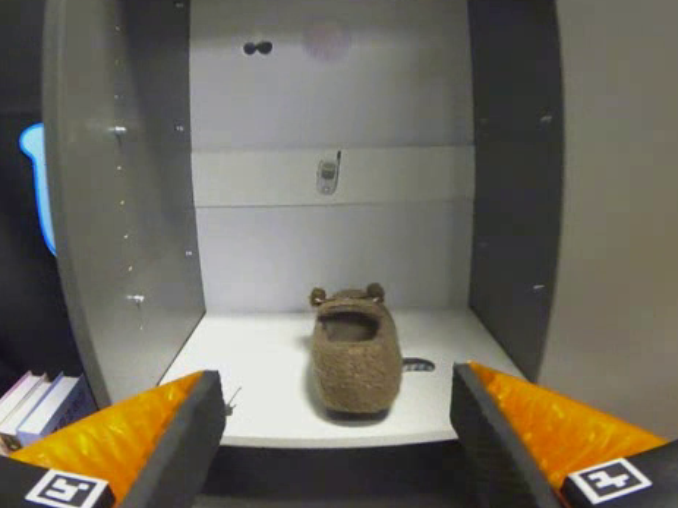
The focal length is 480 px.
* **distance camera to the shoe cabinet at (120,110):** 0.351 m.
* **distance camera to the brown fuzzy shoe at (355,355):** 0.360 m.
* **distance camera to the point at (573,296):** 0.345 m.
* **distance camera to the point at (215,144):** 0.560 m.
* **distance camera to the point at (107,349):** 0.325 m.
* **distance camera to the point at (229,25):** 0.517 m.
